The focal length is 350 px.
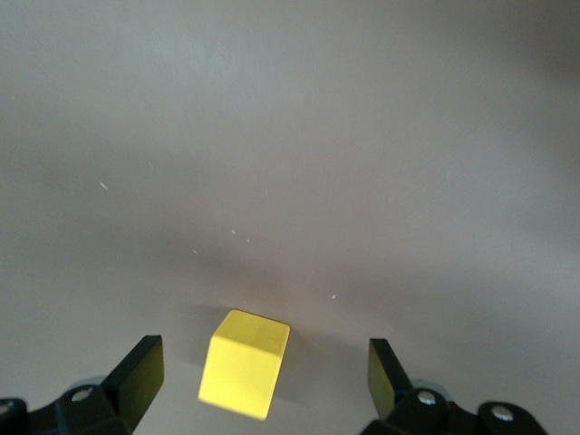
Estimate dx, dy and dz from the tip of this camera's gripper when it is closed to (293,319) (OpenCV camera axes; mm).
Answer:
(11, 19, 111)

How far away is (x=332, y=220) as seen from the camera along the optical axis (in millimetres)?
260

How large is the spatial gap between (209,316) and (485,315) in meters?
0.21

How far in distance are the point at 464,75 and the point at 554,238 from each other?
0.13m

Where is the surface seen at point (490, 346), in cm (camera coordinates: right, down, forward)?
(14.9, 9.6, 26.1)

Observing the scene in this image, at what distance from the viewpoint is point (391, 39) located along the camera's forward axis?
0.24 meters

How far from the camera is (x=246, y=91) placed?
0.25 m

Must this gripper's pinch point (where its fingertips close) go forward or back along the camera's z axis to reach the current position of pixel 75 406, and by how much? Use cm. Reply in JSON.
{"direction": "back", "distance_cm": 6.4}

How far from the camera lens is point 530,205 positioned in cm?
24.3

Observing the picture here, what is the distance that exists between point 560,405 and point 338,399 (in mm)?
165

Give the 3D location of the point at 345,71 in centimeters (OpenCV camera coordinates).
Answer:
(3.7, -10.3, 24.4)

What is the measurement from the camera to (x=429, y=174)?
24.8 centimetres

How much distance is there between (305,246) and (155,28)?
0.637ft

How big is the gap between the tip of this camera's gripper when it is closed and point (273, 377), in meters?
0.08

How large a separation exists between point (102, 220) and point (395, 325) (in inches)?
9.65

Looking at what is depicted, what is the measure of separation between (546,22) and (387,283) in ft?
0.66

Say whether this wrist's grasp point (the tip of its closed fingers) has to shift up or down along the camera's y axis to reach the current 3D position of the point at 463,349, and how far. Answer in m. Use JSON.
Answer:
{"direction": "down", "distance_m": 0.039}

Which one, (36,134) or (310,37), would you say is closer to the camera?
(310,37)

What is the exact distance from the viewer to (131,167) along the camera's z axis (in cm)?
27.1

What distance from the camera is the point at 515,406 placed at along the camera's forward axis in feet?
0.32

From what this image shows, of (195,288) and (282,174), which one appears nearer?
(282,174)

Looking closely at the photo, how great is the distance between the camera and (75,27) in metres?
0.26

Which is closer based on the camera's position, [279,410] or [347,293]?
[347,293]

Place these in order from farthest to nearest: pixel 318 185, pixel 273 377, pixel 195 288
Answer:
pixel 195 288 → pixel 318 185 → pixel 273 377

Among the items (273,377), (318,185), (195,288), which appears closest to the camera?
(273,377)

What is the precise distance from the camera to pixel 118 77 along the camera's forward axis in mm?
262

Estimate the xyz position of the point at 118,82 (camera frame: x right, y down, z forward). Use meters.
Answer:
(-0.131, -0.103, 0.263)
